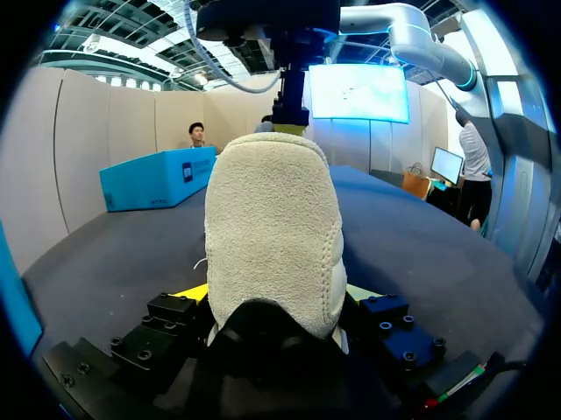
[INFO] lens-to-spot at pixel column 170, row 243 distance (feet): 0.8
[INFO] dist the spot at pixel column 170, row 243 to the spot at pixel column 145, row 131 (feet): 7.9
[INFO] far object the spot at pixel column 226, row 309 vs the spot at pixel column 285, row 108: spot at pixel column 285, row 108
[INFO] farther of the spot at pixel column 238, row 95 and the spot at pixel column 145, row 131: spot at pixel column 238, row 95
